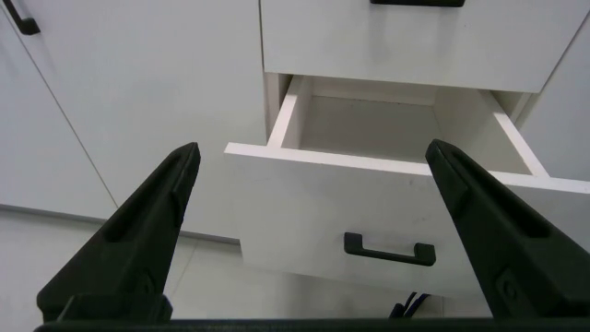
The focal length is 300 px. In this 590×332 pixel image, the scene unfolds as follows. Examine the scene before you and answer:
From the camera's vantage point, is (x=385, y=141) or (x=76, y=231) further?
(x=76, y=231)

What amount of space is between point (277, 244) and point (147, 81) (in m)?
0.325

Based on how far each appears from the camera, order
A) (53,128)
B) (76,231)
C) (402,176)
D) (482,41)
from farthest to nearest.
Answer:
1. (76,231)
2. (53,128)
3. (482,41)
4. (402,176)

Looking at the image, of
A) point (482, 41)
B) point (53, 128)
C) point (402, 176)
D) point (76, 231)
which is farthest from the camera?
point (76, 231)

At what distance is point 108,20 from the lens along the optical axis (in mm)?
416

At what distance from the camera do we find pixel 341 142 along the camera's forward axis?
0.587m

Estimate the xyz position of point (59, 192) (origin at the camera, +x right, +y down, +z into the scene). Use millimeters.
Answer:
(-547, 55, 694)

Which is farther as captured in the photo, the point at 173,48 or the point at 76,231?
the point at 76,231

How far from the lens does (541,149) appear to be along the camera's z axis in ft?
1.457

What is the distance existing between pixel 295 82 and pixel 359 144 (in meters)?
0.189

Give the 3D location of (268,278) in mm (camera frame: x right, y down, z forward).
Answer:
(-64, 272, 748)

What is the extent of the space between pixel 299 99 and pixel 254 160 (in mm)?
217

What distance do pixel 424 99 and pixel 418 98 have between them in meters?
0.013

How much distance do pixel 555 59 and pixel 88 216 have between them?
93.9 centimetres

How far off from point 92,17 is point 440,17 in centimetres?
46.0

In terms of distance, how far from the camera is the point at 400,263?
1.217 feet

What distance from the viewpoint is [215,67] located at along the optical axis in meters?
0.435

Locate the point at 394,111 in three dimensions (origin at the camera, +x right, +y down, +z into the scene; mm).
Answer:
(219, -127, 662)

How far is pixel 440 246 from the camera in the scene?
1.109ft

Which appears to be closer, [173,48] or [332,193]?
[332,193]

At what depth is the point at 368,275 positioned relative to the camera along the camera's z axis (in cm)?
39.9

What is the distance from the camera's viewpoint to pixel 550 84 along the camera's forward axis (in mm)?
384

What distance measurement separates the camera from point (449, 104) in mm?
583
